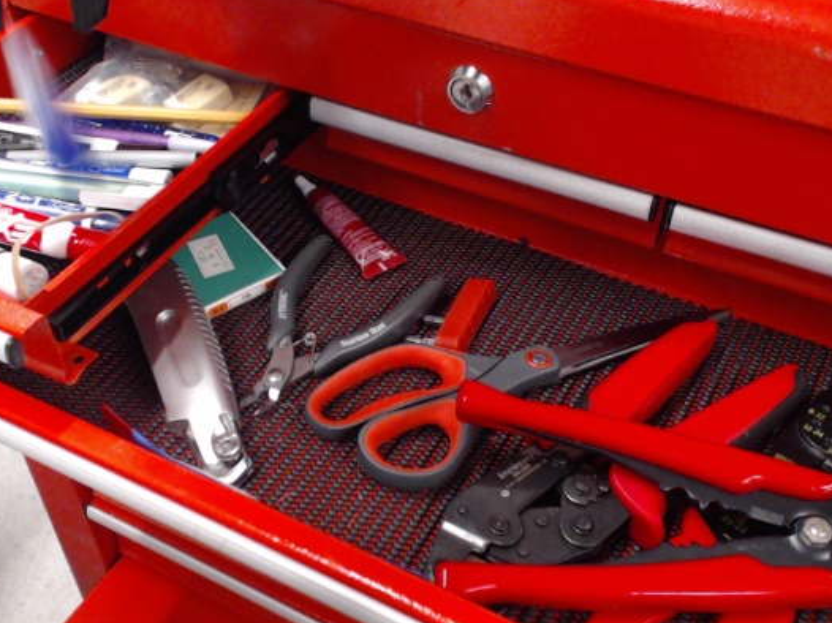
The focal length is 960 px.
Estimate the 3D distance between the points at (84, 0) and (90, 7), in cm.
1.0
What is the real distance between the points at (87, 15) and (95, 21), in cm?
0.3
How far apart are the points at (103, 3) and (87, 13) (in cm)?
0.7
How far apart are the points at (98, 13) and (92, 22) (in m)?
0.004
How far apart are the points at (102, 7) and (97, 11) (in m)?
0.003
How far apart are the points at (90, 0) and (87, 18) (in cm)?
0.7
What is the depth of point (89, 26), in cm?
34.6
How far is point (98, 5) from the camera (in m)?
0.341
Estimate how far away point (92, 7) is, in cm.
34.1
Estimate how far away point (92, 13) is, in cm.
34.3
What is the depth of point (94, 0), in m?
0.339
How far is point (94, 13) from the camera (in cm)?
34.3
